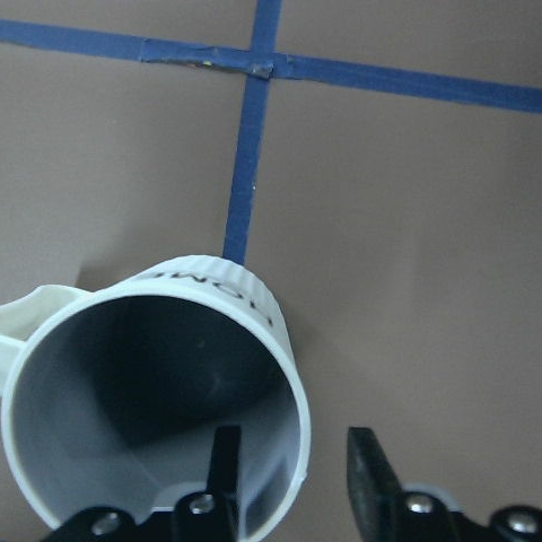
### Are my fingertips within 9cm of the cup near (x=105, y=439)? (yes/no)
Yes.

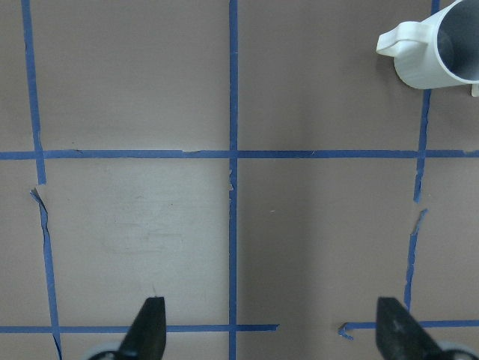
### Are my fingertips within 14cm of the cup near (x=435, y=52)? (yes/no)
No.

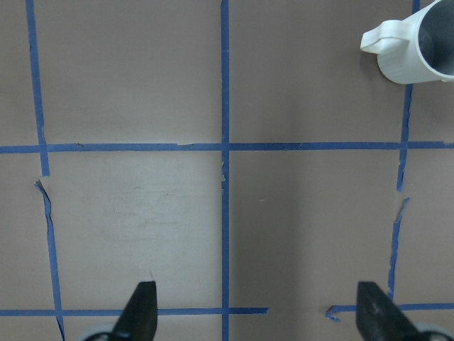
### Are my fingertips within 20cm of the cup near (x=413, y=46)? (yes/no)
No.

